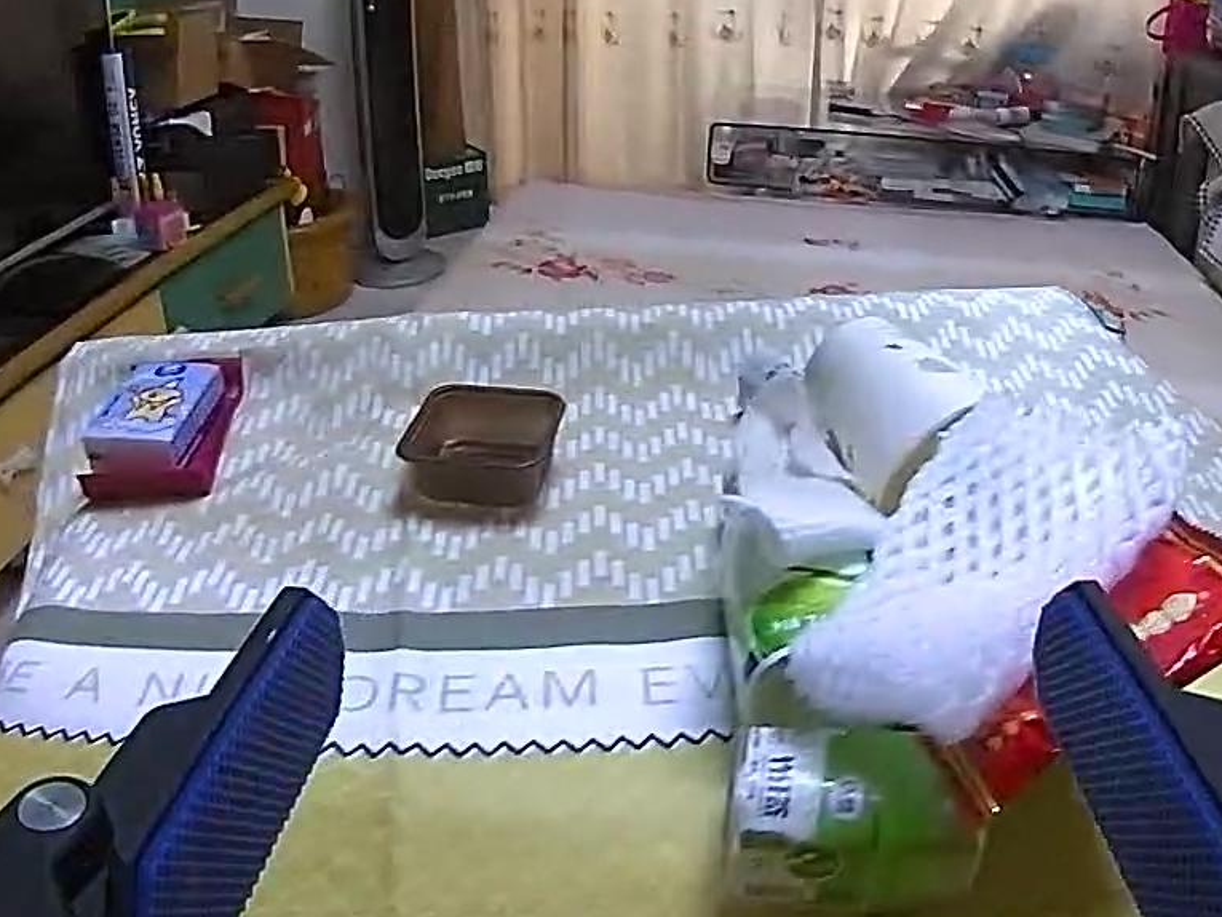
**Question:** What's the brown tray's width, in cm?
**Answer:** about 7.1 cm

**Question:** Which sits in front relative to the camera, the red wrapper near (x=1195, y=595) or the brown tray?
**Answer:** the red wrapper

